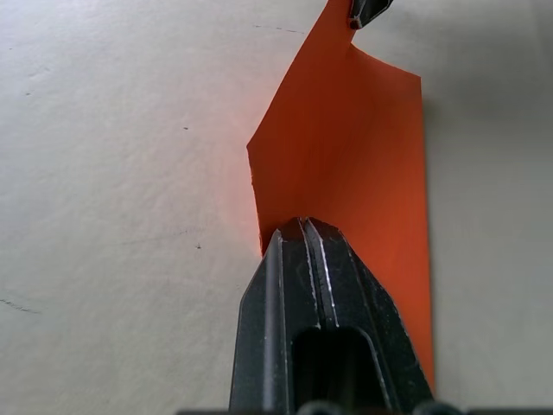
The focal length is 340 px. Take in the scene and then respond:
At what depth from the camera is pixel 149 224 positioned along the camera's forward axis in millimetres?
102

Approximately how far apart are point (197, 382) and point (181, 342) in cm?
1.0

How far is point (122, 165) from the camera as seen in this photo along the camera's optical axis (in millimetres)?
112

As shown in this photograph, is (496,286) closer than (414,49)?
Yes

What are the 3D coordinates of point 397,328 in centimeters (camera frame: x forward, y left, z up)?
(6.1, -2.2, -2.2)

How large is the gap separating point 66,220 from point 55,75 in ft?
0.223

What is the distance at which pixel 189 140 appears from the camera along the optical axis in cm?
12.0

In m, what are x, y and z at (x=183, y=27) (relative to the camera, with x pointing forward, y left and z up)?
(0.155, 0.042, 0.082)

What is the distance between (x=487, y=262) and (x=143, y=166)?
0.380ft

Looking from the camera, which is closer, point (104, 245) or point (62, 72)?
point (104, 245)

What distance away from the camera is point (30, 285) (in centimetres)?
8.9

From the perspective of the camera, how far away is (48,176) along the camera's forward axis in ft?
0.348

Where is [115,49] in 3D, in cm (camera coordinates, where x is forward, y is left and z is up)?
(14.3, 6.8, 6.6)

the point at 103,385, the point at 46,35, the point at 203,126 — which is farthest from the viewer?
the point at 46,35

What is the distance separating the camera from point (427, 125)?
0.138 meters

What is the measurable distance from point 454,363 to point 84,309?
99mm

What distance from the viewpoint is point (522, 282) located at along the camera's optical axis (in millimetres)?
105

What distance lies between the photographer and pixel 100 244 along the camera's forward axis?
0.097m

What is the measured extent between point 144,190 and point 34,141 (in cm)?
4.3

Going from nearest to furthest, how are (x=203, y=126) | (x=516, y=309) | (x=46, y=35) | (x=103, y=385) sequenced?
(x=103, y=385), (x=516, y=309), (x=203, y=126), (x=46, y=35)

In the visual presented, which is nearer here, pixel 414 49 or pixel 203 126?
pixel 203 126

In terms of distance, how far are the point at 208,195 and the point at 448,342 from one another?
8.2 centimetres

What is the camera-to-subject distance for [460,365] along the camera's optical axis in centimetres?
9.0
